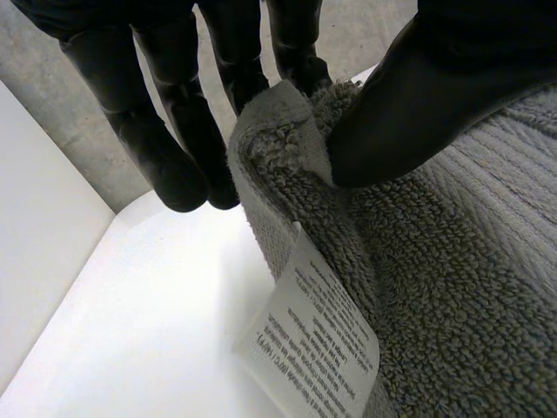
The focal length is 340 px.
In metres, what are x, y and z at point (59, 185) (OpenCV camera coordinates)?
(-0.326, -0.040, 0.503)

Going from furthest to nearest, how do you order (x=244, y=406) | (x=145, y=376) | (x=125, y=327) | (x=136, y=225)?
(x=136, y=225), (x=125, y=327), (x=145, y=376), (x=244, y=406)

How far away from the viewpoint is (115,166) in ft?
1.939

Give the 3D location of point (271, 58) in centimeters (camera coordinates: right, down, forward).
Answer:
(-1.3, -25.0, 55.6)

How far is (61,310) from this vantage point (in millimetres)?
370

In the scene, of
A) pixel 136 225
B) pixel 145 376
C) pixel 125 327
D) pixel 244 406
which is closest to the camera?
pixel 244 406

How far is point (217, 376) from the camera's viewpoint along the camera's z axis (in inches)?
7.26

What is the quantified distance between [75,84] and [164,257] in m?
0.368

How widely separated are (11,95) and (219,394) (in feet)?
1.873

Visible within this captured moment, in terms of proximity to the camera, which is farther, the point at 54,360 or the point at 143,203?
the point at 143,203

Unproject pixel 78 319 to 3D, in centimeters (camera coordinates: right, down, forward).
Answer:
(-19.6, 10.5, 33.1)

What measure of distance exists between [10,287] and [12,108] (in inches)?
11.81

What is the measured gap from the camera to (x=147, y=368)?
22.0 centimetres

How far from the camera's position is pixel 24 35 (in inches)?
19.32

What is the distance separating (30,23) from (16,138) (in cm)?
16.8

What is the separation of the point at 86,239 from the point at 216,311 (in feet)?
1.169

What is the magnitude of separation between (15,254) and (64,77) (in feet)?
0.983

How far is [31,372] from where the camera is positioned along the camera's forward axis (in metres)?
0.292

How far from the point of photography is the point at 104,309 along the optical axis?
31.9 cm

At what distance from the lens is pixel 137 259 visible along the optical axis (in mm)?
375

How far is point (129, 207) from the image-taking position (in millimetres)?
593

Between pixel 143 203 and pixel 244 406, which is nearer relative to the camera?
pixel 244 406

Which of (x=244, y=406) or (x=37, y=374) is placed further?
(x=37, y=374)
